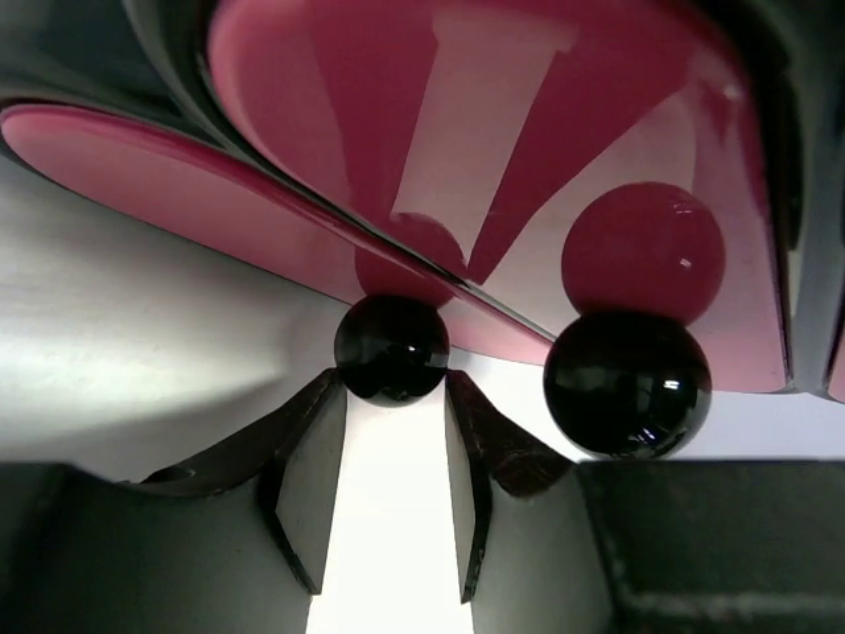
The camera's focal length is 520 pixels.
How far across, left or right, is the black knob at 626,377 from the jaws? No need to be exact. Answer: 4 centimetres to the right
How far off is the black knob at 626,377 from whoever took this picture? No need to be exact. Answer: 9 centimetres
